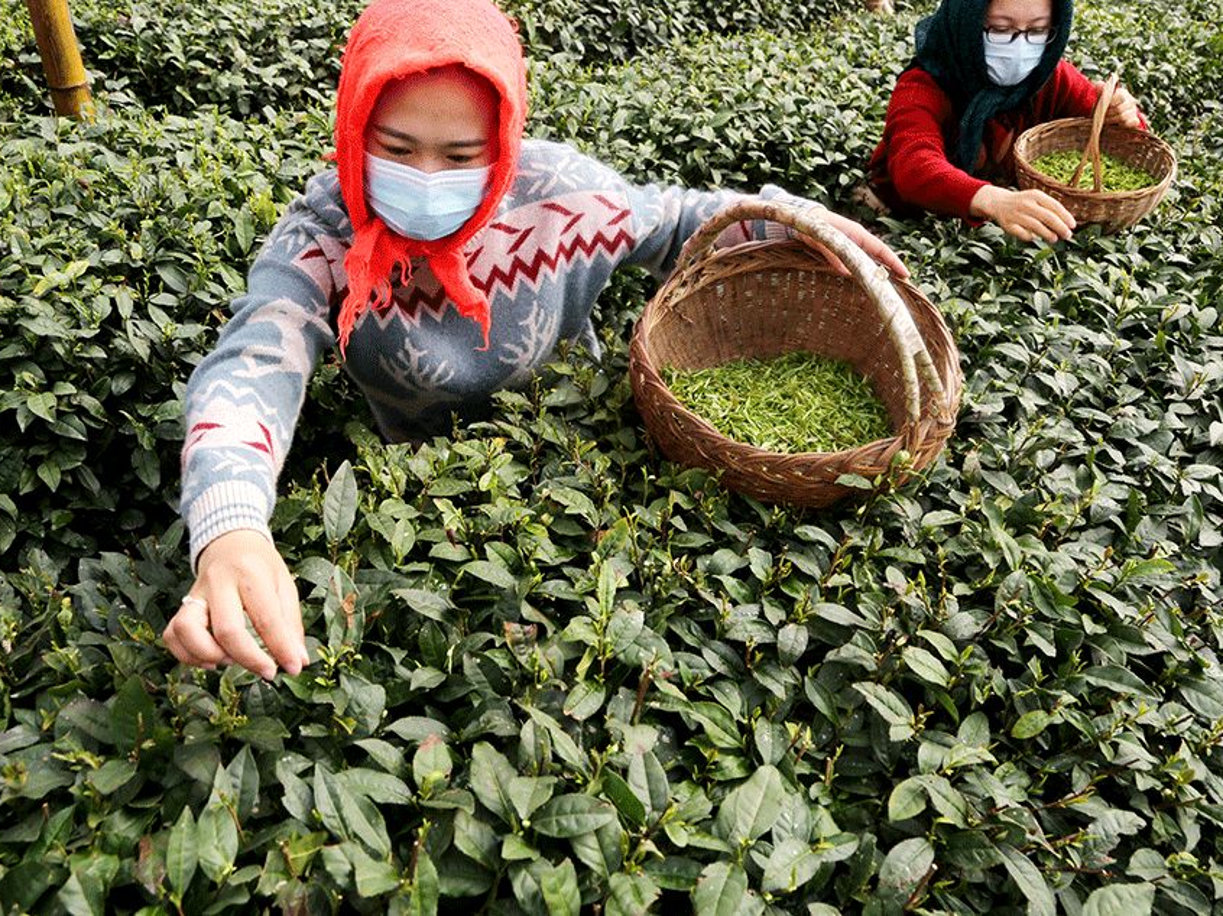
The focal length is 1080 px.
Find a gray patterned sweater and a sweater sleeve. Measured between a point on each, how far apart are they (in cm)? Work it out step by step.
Gray patterned sweater: pixel (417, 322), depth ≈ 126.5 cm
Sweater sleeve: pixel (260, 373), depth ≈ 107.6 cm
Offset in the image plane ≈ 14.0 cm
Depth offset = 126.5 - 107.6 = 18.9 cm
Total distance = √(offset in the image plane² + depth offset²) = √(14.0² + 18.9²) = 23.5 cm
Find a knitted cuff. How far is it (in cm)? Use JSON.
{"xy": [226, 513], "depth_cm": 94.1}
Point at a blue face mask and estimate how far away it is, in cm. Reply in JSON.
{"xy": [422, 197], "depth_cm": 109.5}
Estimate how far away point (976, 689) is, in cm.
99.8
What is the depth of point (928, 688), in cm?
100.8
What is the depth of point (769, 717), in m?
0.985
